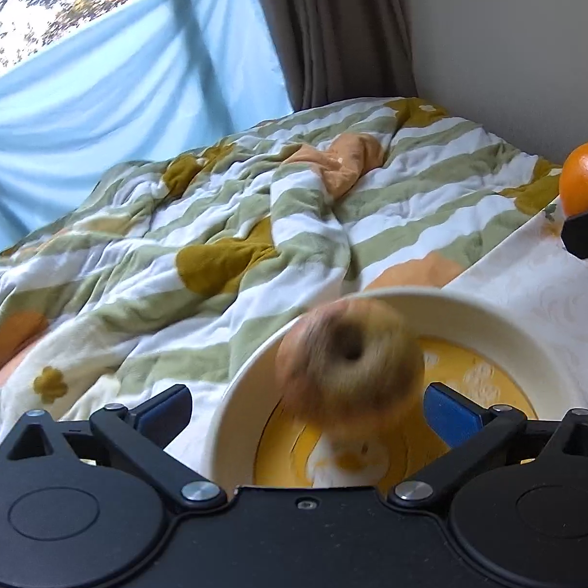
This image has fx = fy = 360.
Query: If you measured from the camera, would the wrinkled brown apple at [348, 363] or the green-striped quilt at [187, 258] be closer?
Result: The wrinkled brown apple
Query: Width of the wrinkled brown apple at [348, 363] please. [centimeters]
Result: 6.6 centimetres
